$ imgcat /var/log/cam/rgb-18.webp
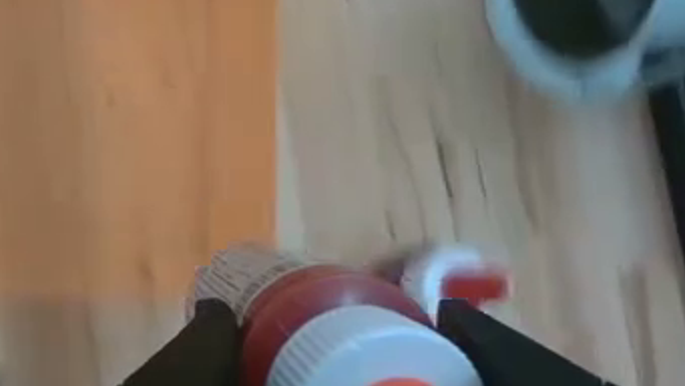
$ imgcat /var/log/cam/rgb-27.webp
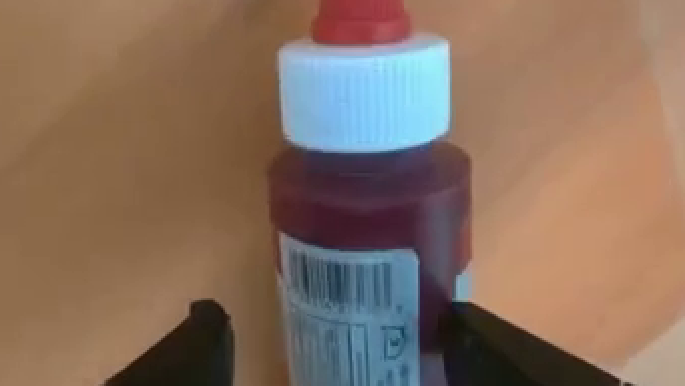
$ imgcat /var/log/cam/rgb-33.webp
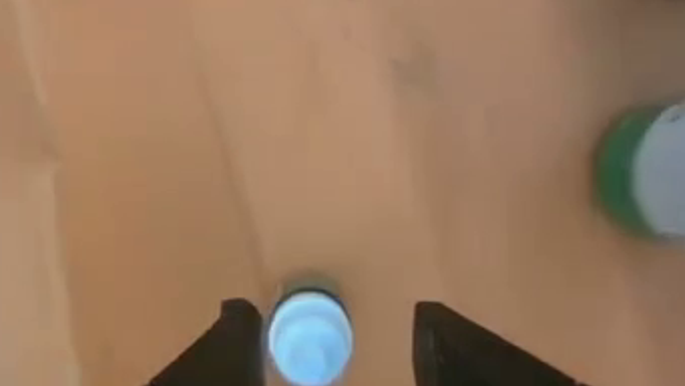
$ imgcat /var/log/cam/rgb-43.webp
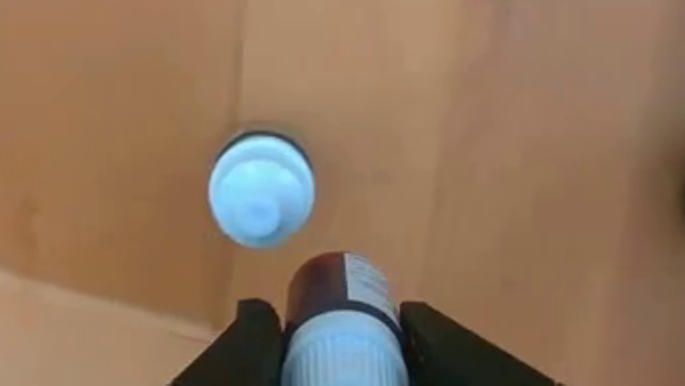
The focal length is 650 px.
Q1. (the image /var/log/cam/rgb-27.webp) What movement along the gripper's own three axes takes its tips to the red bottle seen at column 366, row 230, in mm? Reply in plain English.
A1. About 3 mm to the right, 20 mm up and 7 mm back.

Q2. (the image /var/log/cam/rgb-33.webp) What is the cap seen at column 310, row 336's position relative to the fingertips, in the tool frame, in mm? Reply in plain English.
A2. 5 mm to the left, 1 mm down and 2 mm back.

